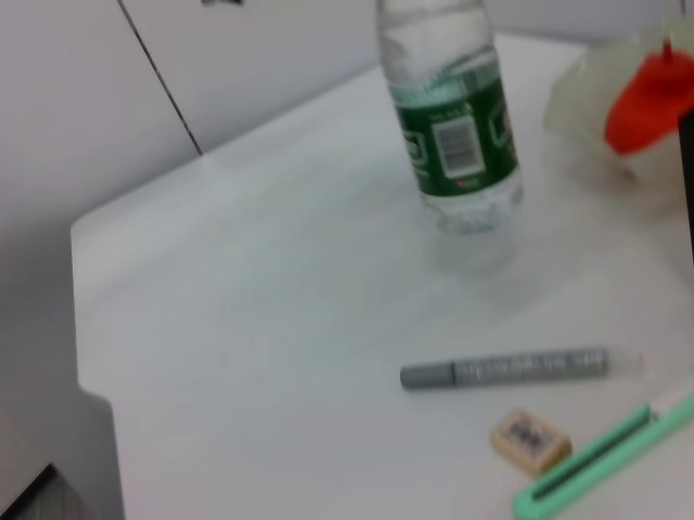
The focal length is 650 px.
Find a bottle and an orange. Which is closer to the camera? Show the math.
Bottle: pixel (450, 120), depth ≈ 37.1 cm
Orange: pixel (645, 98), depth ≈ 45.9 cm
Comparison: 37.1 < 45.9
Closer to the camera: bottle
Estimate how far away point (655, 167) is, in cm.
42.7
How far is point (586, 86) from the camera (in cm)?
52.9
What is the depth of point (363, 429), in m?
0.373
